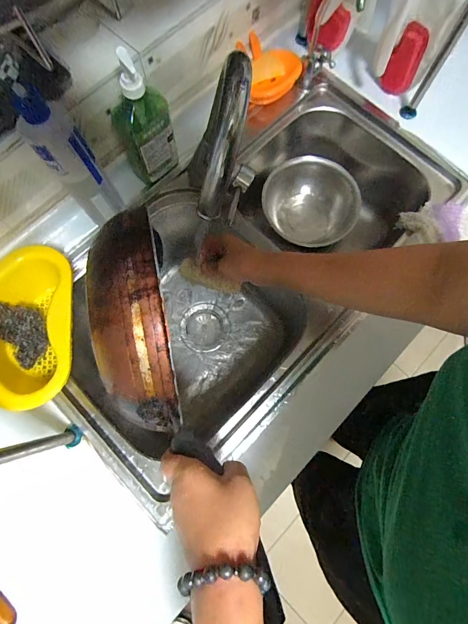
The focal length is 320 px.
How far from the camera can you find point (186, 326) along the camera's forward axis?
73.0 cm

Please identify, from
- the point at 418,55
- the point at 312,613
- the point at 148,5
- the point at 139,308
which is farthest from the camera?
the point at 312,613

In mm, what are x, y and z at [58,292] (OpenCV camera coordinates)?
(-245, -28, 453)

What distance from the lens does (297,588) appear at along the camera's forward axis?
1.173 meters

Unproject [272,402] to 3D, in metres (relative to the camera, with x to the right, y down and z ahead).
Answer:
(0.059, 0.137, 0.491)

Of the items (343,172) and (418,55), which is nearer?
(418,55)

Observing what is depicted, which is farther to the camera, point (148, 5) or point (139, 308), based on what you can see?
point (148, 5)

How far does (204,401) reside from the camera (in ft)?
2.217

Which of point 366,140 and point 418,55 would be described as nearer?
point 418,55

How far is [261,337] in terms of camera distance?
710 mm

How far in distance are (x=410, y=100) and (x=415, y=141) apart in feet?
0.258

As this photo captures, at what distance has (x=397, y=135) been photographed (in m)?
0.612

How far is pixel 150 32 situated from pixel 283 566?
1.578 metres

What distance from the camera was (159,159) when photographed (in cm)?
54.2

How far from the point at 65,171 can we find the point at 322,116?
52.4 centimetres

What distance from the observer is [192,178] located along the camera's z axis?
22.88 inches

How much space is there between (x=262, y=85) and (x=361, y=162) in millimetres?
288

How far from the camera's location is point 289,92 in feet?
2.024

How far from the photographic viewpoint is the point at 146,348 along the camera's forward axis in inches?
12.99

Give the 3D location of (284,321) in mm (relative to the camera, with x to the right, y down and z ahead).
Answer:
(110, 20, 707)

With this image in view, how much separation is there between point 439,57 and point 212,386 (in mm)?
697

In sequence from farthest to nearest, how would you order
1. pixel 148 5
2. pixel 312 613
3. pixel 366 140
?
pixel 312 613 → pixel 366 140 → pixel 148 5

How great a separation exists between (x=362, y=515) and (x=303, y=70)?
73.5cm
